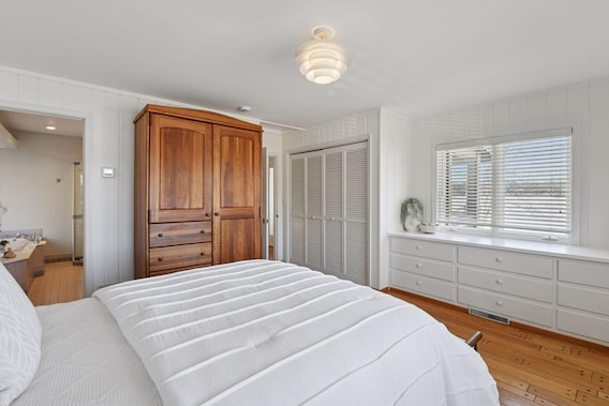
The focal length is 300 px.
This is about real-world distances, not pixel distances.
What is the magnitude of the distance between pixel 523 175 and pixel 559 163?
33cm

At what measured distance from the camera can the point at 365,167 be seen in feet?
12.9

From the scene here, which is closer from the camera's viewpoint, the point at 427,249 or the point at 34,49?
the point at 34,49

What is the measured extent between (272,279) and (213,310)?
541mm

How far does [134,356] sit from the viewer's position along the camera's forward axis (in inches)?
44.5

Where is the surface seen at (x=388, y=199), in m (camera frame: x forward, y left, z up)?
(3.89, -1.12, 0.05)

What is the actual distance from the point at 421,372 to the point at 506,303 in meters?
2.38

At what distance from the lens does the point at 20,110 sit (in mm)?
2774

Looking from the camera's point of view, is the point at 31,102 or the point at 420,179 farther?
the point at 420,179

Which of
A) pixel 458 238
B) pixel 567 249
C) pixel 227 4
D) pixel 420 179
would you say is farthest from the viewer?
pixel 420 179

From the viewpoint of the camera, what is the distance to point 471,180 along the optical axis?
3.69 metres

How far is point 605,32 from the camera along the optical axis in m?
1.91

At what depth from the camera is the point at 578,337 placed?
2558 millimetres

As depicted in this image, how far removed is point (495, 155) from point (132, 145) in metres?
4.12

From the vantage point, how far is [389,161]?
12.7 ft

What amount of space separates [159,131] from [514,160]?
3.79m

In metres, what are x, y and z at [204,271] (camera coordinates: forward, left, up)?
(2.13, 0.69, -0.47)

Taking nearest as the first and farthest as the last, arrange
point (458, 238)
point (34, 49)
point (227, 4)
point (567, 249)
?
point (227, 4)
point (34, 49)
point (567, 249)
point (458, 238)

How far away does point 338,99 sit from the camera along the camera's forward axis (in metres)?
3.37

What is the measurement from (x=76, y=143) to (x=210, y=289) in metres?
6.05

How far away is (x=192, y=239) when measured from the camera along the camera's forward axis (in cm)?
309

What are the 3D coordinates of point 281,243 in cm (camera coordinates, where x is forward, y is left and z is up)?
(540, 40, -72)

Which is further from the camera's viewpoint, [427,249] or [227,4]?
[427,249]
